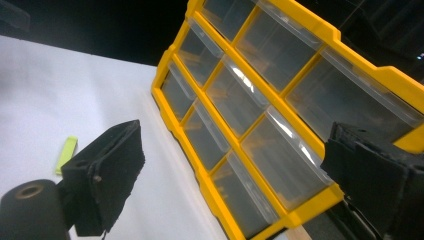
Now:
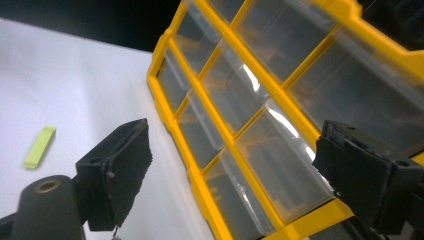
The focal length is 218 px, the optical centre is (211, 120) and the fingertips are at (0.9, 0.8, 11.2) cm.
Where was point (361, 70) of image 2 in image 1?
[343, 80]
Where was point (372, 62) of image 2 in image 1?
[351, 75]
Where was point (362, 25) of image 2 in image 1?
[342, 46]
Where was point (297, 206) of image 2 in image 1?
[297, 196]
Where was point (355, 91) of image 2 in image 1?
[339, 97]
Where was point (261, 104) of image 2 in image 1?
[263, 111]
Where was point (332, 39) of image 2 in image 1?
[319, 56]
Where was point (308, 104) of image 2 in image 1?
[302, 109]
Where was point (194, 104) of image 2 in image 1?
[200, 112]
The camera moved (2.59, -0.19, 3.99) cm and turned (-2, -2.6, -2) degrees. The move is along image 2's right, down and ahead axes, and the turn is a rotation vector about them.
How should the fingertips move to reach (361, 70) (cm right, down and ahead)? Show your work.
Same point in image 1: (343, 80)
Lens distortion: small
Corrected for the turn = (343, 80) rotated by (2, 2.6, 2) degrees = (359, 76)
Parallax in y = 76 - 70 = 6 px, too small to triangulate
Depth by eye ≈ 18.9 cm
Right of the camera ≈ 13.2 cm
Down from the camera ≈ -4.4 cm
From the fingertips = (right, down, depth) - fingertips = (13.2, -4.4, 18.9) - (0.9, 0.8, 11.2) = (12.3, -5.2, 7.7) cm
Would the fingertips close on that exact spot? no
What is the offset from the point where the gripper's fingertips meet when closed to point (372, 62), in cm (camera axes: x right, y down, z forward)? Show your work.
Same point in image 1: (351, 75)
Lens distortion: small
Corrected for the turn = (351, 75) rotated by (2, 2.6, 2) degrees = (368, 71)
Parallax in y = 71 - 62 = 9 px, too small to triangulate
Depth by eye ≈ 18.0 cm
Right of the camera ≈ 13.5 cm
Down from the camera ≈ -4.8 cm
From the fingertips = (right, down, depth) - fingertips = (13.5, -4.8, 18.0) - (0.9, 0.8, 11.2) = (12.6, -5.6, 6.8) cm
Would the fingertips close on that exact spot? no
